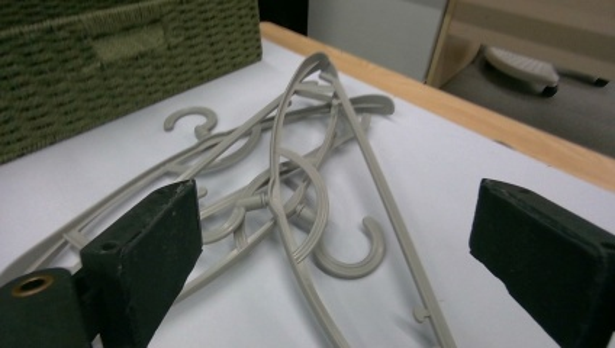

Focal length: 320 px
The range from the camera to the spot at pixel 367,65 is 21 in.
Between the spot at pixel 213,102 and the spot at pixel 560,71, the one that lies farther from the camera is the spot at pixel 560,71.
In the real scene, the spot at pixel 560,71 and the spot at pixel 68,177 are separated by 85 in, point to point.
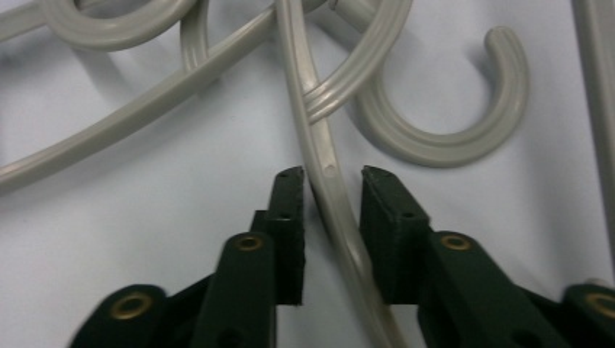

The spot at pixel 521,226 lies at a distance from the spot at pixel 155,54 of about 6 in.
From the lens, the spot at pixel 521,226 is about 4 in away.
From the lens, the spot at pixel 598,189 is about 4 in away.
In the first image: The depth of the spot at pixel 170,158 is 13 in.
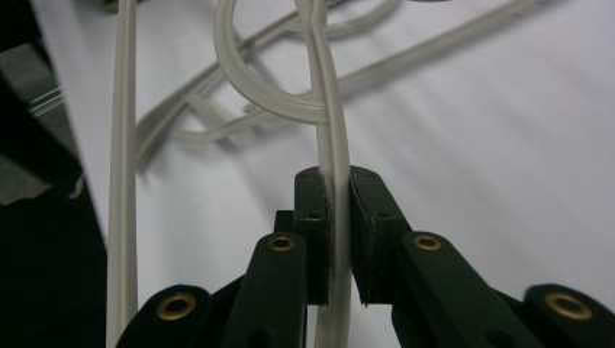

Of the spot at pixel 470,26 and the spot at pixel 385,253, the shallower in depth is the spot at pixel 385,253.
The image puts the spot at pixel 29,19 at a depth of 14 in.
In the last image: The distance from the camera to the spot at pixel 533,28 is 10 in.
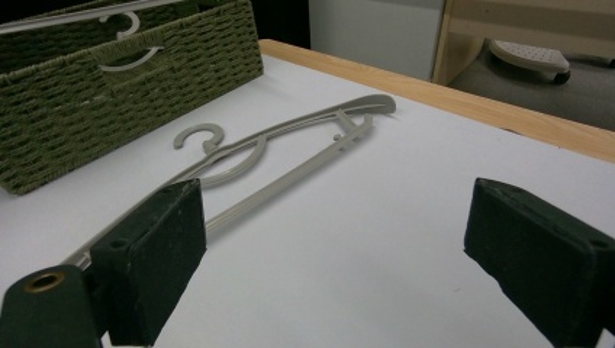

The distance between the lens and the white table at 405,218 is 11 in.
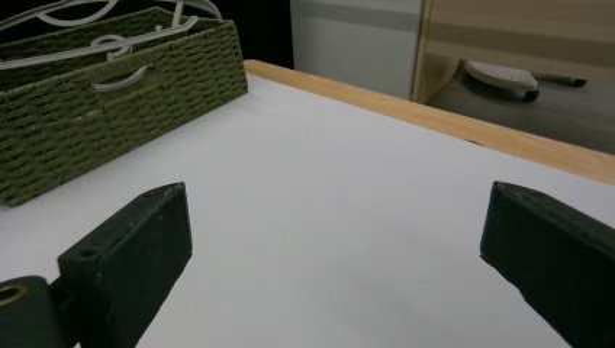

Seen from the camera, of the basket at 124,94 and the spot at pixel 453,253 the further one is the basket at 124,94.
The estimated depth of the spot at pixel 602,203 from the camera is 12 in.
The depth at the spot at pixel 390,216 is 12 in.
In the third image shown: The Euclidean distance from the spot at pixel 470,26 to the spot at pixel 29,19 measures 18 in.
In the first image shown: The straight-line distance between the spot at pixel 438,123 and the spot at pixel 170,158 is 13 in.
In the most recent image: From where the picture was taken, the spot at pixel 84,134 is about 16 in away.
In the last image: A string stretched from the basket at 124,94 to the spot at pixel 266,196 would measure 10 in.
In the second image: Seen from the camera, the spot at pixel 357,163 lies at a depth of 5 in.
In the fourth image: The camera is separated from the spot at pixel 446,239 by 10 in.
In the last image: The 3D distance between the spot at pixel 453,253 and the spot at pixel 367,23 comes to 56 in.
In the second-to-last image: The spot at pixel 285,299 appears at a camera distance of 9 in.
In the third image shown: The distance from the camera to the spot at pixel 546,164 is 8 in.
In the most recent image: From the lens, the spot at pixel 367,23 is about 57 in away.
